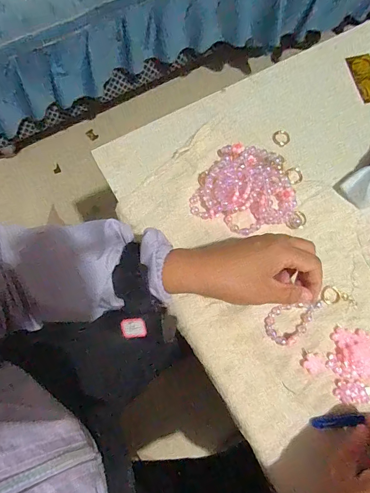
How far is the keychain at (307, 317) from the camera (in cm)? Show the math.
Opposite edges: (268, 337), (342, 291)
Real span ≈ 10.2 cm
Span in the image = √((342 − 268)² + (337 − 291)²) = 87 px
Focal length ≈ 320 px
Distance = focal length × real span / span in the image = 320 × 10.2 / 87 = 37.5 cm
